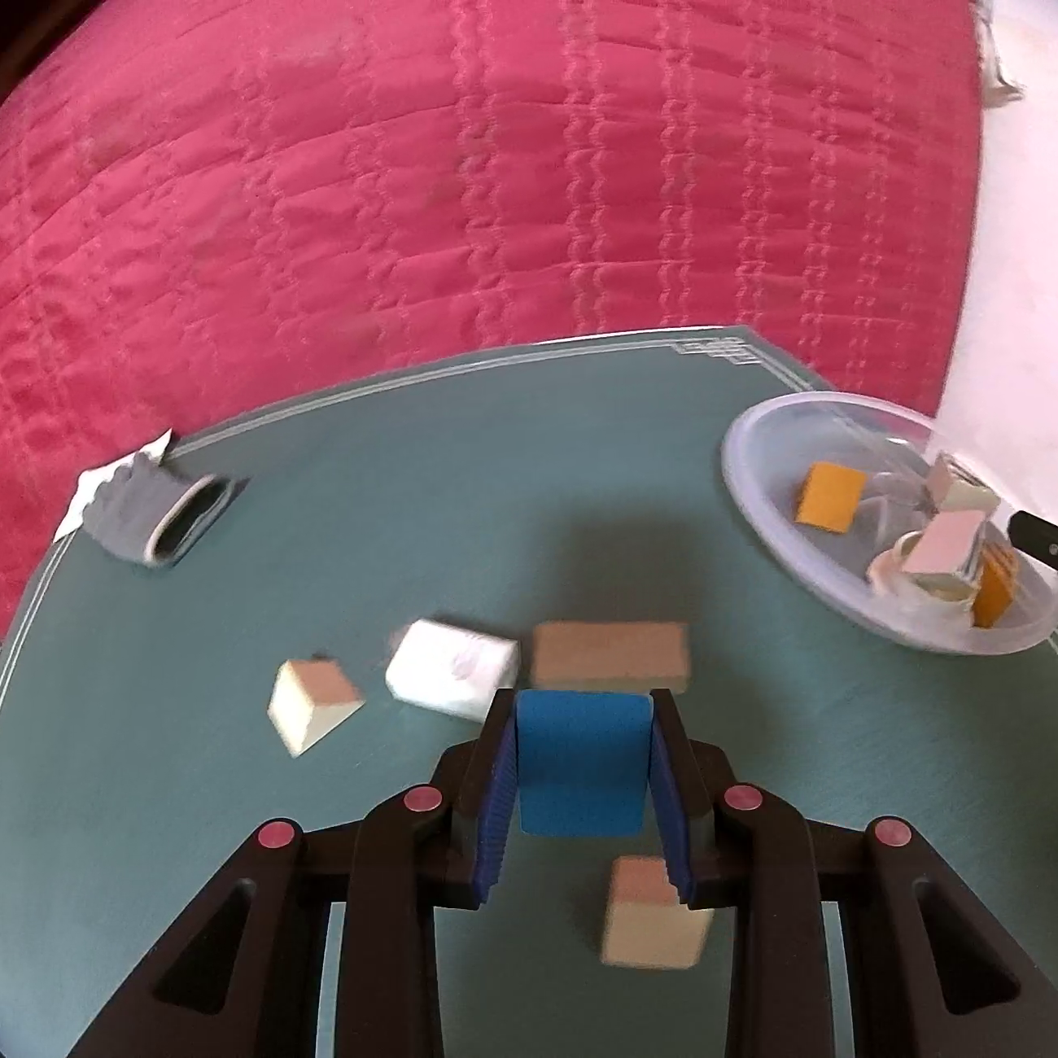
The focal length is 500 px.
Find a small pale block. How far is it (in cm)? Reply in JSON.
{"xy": [315, 696], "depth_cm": 17.3}
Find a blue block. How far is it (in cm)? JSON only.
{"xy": [582, 747], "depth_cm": 10.7}
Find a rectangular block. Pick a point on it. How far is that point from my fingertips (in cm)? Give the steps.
Where the fingertips would meet: at (587, 703), depth ~ 13.1 cm
Rectangular block: at (577, 655), depth ~ 19.3 cm
Forward = object depth - fingertip depth = 19.3 - 13.1 = 6.2 cm
Right of the fingertips ~ -0.4 cm
Down from the fingertips ~ -0.3 cm
Distance = sqrt(forward**2 + right**2 + down**2) = sqrt(6.2**2 + (-0.4)**2 + (-0.3)**2) = 6.2 cm
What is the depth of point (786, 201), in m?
0.427
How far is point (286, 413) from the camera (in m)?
0.386
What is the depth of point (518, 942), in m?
0.128
